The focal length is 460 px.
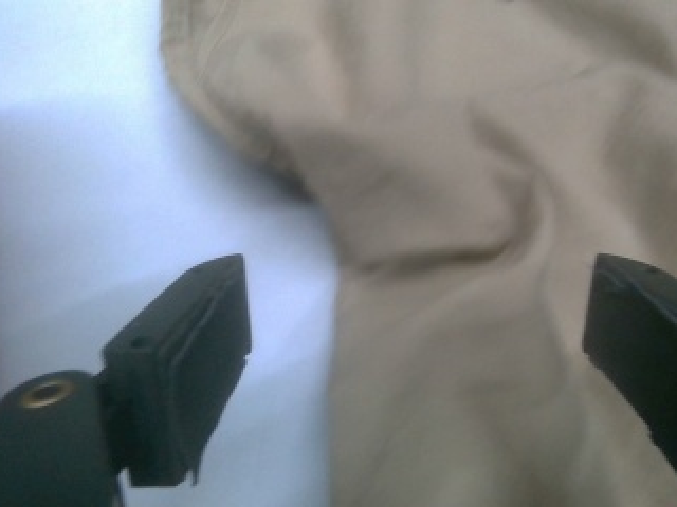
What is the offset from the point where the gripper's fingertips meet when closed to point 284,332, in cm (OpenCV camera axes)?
(-3.4, 1.8, 3.0)

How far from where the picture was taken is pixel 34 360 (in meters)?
0.13

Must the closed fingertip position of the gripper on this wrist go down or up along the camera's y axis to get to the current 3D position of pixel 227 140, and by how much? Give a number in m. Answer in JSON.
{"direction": "up", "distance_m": 0.050}

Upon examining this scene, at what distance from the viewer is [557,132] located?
185 millimetres

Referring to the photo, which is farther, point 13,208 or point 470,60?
point 470,60

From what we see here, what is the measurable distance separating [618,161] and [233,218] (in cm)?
15.2

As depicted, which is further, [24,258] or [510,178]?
[510,178]

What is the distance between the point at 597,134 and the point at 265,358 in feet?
0.53

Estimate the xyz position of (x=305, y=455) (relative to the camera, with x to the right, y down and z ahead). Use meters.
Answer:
(-0.009, 0.054, 0.124)

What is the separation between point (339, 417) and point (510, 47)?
0.19m

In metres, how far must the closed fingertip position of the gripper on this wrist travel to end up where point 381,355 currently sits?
0.04

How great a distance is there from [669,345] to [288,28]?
203mm

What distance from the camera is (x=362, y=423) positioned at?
0.13 metres

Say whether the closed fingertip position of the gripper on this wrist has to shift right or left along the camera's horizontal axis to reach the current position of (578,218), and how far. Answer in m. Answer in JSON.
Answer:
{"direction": "right", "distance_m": 0.072}

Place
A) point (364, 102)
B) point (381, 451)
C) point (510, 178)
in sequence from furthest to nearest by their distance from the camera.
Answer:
point (364, 102) > point (510, 178) > point (381, 451)

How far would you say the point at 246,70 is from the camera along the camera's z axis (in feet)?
0.65

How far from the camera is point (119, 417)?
65mm

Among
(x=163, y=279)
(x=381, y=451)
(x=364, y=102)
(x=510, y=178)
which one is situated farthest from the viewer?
(x=364, y=102)

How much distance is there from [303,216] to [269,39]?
99mm

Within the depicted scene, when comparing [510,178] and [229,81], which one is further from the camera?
[229,81]

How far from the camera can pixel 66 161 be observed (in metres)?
0.17

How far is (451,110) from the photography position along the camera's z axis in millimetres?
188

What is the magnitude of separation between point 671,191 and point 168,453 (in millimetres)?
189

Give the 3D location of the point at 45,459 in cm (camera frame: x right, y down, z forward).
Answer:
(-3.2, 2.2, 5.2)

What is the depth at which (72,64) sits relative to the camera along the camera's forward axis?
0.640 ft

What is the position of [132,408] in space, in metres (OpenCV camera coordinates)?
(-0.028, 0.021, 0.065)

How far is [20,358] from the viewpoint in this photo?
134 millimetres
